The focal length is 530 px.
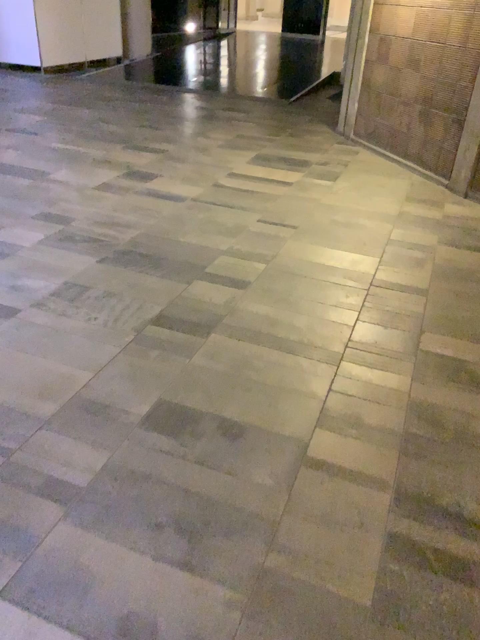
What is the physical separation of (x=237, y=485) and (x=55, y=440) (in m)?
0.66

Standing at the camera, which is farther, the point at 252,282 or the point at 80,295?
the point at 252,282

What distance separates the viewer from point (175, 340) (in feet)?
7.91

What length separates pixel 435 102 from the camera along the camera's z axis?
4.60 meters

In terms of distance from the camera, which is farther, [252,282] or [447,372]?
[252,282]

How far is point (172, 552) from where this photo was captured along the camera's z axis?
1497 millimetres

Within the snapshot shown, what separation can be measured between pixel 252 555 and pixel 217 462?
0.36 m

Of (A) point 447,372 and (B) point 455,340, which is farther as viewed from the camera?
(B) point 455,340

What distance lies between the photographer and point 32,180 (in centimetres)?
422

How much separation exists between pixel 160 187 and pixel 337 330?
227 cm

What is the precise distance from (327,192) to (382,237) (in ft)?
3.04

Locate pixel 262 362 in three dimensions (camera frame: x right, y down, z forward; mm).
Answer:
(102, 214, 2297)

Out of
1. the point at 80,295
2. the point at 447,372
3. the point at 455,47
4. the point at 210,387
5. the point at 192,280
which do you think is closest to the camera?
the point at 210,387

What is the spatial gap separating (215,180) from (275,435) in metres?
3.00

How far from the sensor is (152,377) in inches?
85.6

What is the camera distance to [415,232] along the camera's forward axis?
12.2 feet

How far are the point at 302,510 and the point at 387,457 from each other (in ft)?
1.32

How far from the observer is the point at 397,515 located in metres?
1.65

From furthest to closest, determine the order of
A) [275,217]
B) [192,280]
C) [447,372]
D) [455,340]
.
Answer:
[275,217], [192,280], [455,340], [447,372]

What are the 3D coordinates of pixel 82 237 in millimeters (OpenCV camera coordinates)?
(-983, -474, 3336)

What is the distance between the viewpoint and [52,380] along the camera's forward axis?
83.7 inches

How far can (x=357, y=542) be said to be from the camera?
156cm

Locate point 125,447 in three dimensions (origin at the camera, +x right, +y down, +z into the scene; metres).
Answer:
(-0.39, 0.46, 1.84)
